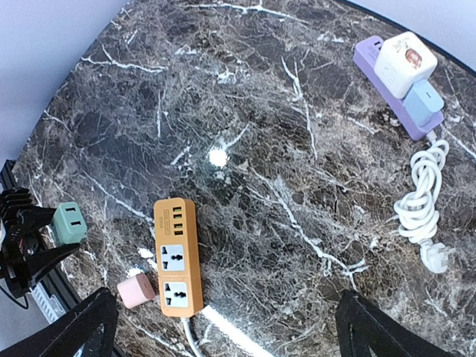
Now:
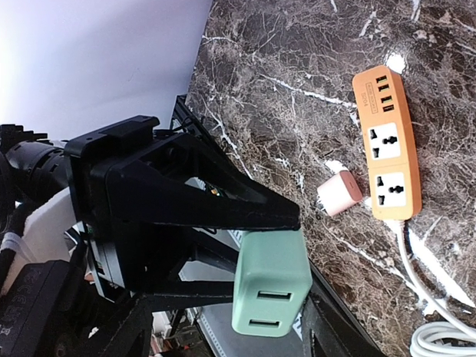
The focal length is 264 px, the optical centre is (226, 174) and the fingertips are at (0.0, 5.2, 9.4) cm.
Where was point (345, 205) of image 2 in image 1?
[140, 301]
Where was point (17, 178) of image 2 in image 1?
out of view
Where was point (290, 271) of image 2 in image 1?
out of view
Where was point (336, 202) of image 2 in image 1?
[132, 298]
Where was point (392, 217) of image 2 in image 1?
[177, 314]
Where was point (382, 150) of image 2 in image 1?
[170, 264]
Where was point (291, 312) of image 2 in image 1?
out of view
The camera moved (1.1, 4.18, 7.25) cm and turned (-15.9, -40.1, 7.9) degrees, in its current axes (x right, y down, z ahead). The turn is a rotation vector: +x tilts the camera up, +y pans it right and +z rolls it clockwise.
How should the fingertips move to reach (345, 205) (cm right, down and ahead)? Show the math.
In image 1: (140, 301)
Lens distortion: too large to triangulate
Depth by eye: about 28.6 cm
Right of the camera: about 13.8 cm
Down from the camera: about 3.6 cm
From the fingertips = (right, down, depth) - fingertips = (13.8, 3.6, 28.6) - (0.0, 5.2, 9.4) = (13.8, -1.6, 19.2) cm
Is that point where the fingertips would close? no
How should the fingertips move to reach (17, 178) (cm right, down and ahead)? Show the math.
In image 1: out of view, so can't triangulate
Depth by eye: about 13.9 cm
Right of the camera: about -14.2 cm
Down from the camera: about 0.3 cm
From the fingertips = (right, down, depth) - fingertips = (-14.2, 0.3, 13.9) - (0.0, 5.2, 9.4) = (-14.2, -4.9, 4.5) cm
Is that point where the fingertips would close? no
